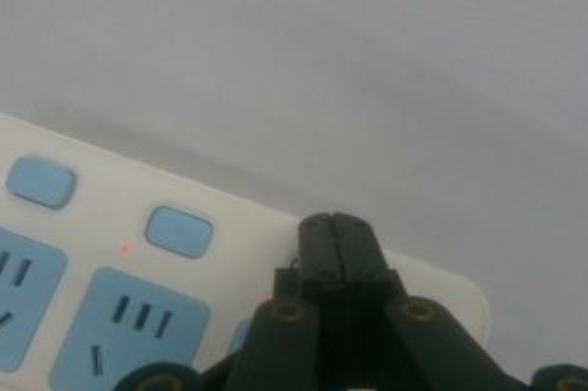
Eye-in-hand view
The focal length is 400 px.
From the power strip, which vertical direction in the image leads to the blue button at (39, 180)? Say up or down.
up
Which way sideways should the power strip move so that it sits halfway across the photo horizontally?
right
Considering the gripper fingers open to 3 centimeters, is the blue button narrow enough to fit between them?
yes
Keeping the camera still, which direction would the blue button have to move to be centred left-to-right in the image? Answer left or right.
right
